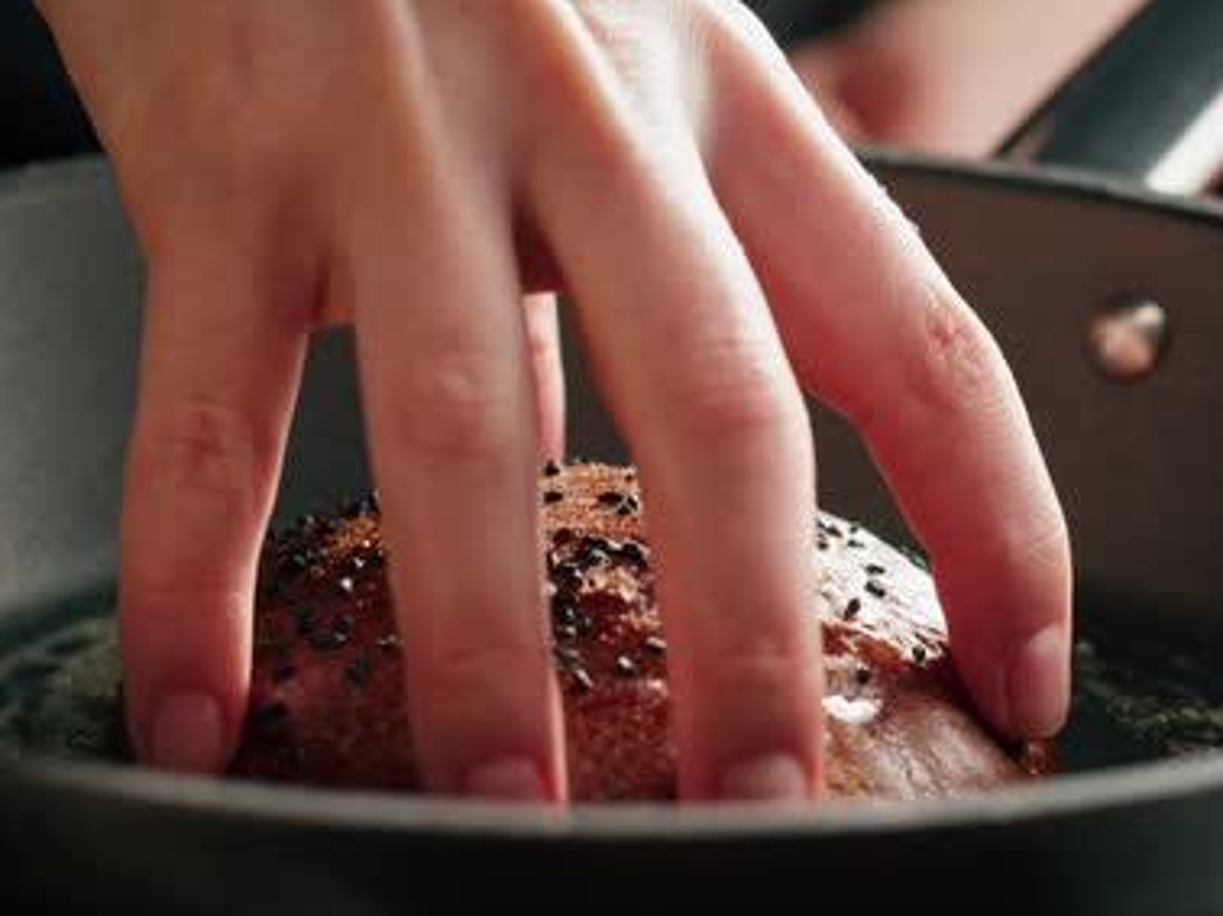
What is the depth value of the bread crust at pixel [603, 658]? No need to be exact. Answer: Around 38 centimeters
